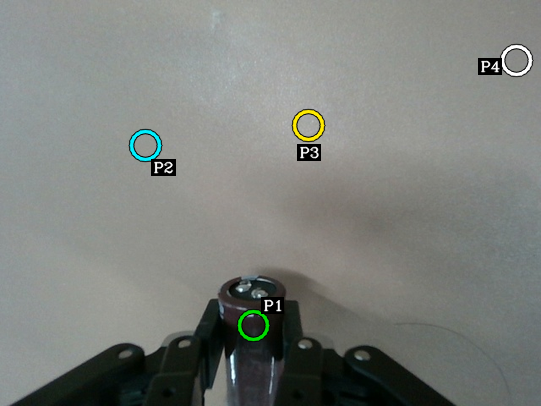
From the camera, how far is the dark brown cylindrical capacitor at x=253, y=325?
About 5.3 inches.
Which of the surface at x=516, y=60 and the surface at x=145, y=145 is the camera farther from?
The surface at x=145, y=145, I'd say.
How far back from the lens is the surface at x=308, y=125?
The camera is 6.4 inches from the surface at x=308, y=125.
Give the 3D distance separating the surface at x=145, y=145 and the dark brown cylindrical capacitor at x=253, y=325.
Approximately 4.6 inches.
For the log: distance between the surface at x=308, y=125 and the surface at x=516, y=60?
Looks like 3.6 inches.
